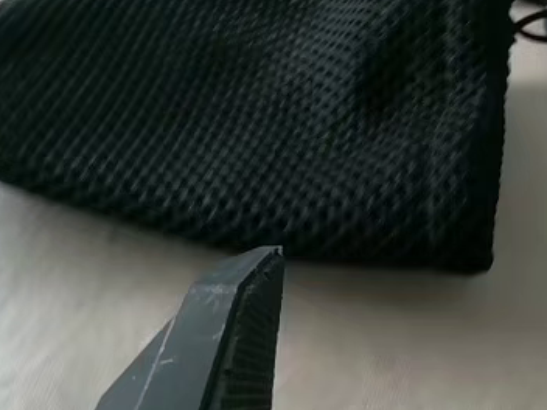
need distance the surface at column 140, row 207 to the surface at column 423, row 131
I need it in cm.
Answer: That's roughly 6.7 cm.
In this picture, how far from the camera is the surface at column 140, row 207 (cm)?
Answer: Maybe 14.6 cm.
Find the distance between the surface at column 466, row 6 and the surface at column 199, row 148. I need it in cm.
Answer: It comes to 8.1 cm.
